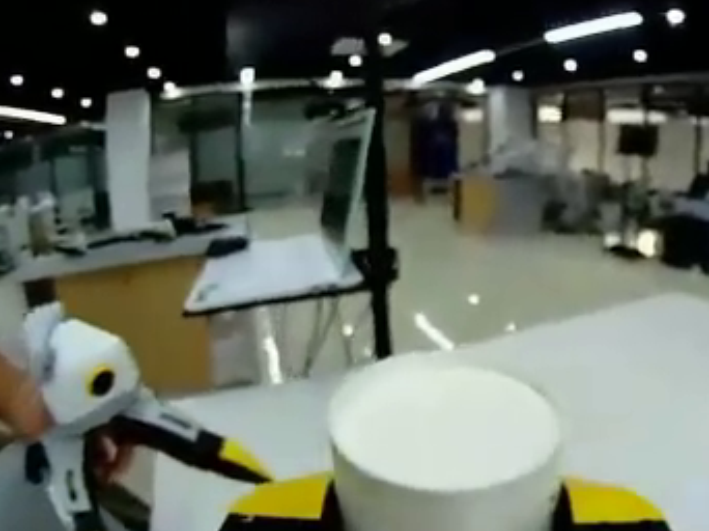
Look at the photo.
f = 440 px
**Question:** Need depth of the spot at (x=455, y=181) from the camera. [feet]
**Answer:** 17.7ft

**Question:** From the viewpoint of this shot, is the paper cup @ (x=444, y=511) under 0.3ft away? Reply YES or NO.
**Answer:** YES

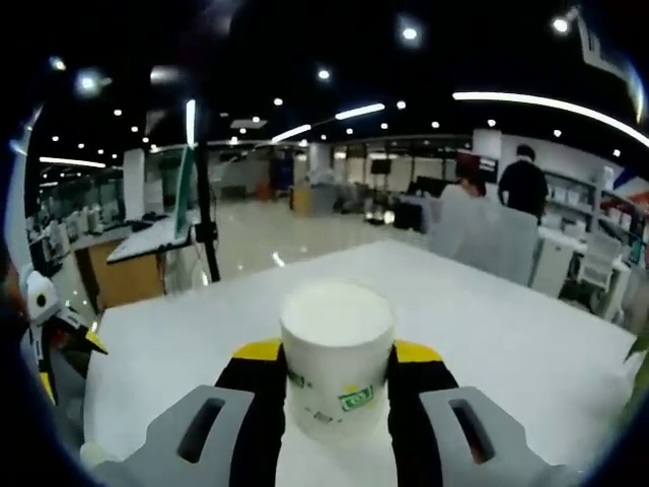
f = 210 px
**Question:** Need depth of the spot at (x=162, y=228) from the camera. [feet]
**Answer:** 1.9ft

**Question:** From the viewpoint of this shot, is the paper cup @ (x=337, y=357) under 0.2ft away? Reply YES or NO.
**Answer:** NO

